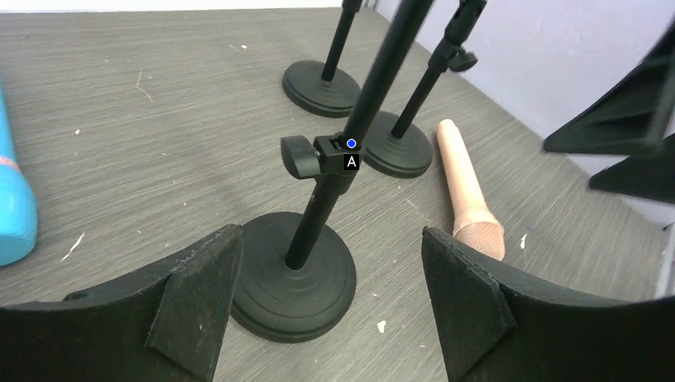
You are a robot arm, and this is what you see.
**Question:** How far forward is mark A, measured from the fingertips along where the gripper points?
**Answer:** approximately 50 mm

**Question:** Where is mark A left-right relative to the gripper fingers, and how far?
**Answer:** right: 10 mm

